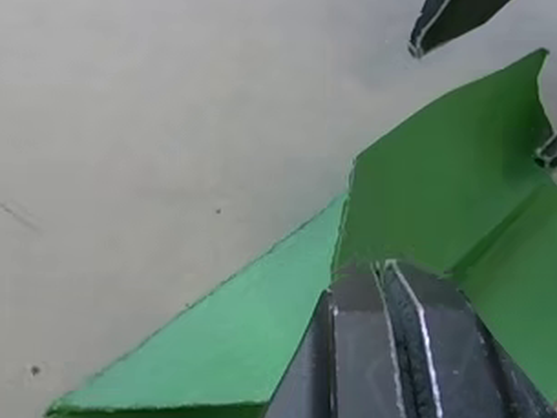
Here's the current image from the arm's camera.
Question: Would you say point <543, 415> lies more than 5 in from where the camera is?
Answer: Nope

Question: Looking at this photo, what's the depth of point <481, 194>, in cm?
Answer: 17.1 cm

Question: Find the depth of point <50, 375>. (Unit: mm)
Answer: 142 mm

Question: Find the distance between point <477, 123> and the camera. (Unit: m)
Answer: 0.182 m

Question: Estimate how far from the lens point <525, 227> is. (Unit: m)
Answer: 0.174 m

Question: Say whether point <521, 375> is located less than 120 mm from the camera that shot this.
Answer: Yep

